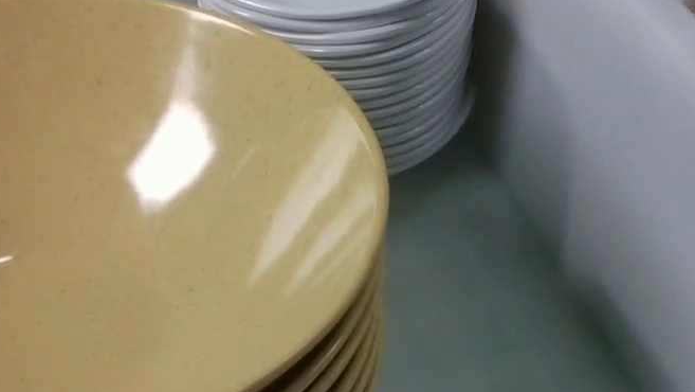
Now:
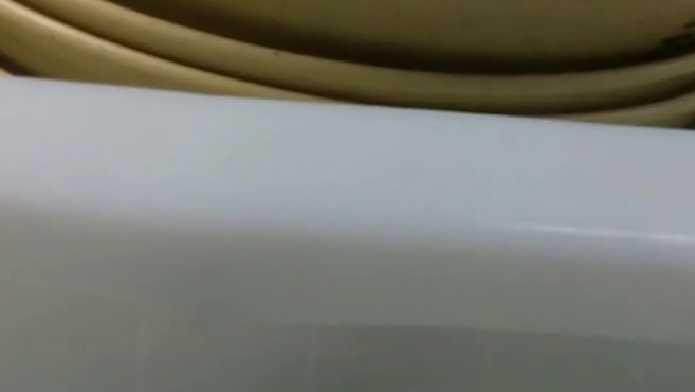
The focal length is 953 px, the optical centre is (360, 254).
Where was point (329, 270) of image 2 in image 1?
out of view
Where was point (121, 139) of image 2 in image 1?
out of view
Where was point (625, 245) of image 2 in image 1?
out of view
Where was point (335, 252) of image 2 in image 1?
out of view
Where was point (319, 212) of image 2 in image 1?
out of view
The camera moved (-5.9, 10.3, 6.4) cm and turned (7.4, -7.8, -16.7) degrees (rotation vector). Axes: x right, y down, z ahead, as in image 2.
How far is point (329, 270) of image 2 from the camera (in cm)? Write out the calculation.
Match in image 1: out of view, so can't triangulate
Depth by eye ≈ 13.4 cm
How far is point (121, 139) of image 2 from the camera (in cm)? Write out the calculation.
Match in image 1: out of view, so can't triangulate
Depth by eye ≈ 13.9 cm
